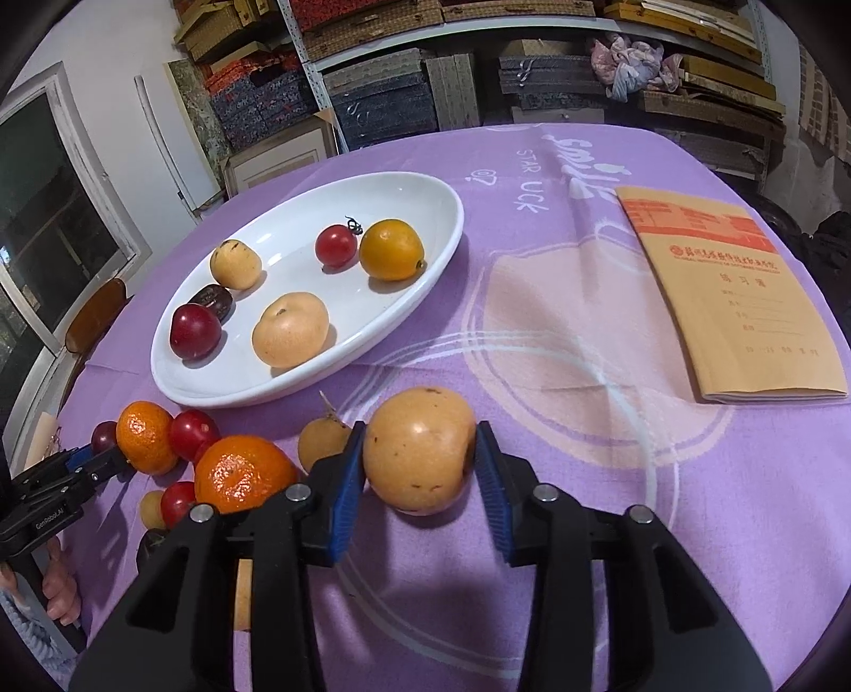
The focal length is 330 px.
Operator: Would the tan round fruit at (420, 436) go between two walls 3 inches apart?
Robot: Yes
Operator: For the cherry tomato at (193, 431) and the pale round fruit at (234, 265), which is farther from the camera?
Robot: The pale round fruit
